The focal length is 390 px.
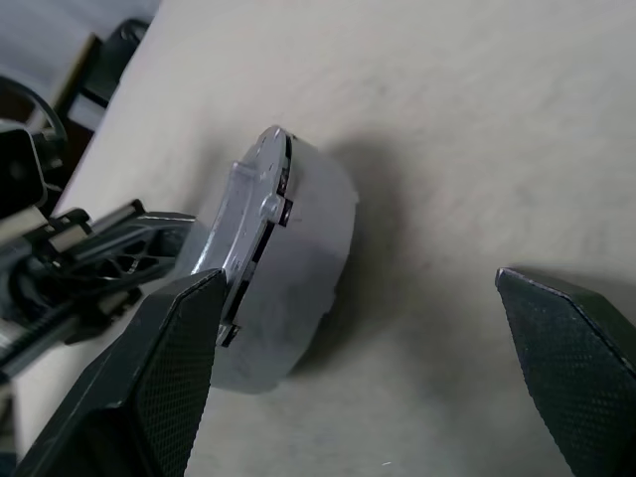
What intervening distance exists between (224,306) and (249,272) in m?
0.011

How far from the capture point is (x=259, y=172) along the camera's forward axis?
116mm

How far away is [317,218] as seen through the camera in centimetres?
11.0

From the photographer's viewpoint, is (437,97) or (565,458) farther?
(437,97)

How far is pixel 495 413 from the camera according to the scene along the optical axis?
0.088 m

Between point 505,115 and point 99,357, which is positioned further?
point 505,115

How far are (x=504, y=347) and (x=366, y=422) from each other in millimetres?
42

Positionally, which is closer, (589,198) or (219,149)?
(589,198)

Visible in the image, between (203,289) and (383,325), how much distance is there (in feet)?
0.185

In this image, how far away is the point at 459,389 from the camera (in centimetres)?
9.4

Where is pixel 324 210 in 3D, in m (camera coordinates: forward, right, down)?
(0.112, 0.004, -0.008)

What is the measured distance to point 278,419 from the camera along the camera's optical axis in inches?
5.07

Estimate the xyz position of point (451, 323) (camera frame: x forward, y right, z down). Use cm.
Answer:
(10.2, 3.6, 2.2)

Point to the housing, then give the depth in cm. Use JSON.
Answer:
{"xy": [299, 298], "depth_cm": 11.0}

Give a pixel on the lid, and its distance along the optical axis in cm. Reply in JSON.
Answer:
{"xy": [250, 213], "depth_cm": 10.8}

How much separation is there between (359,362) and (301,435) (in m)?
0.029

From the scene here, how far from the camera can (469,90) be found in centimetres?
12.5

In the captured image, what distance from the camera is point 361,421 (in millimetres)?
109

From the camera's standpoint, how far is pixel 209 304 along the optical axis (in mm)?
86
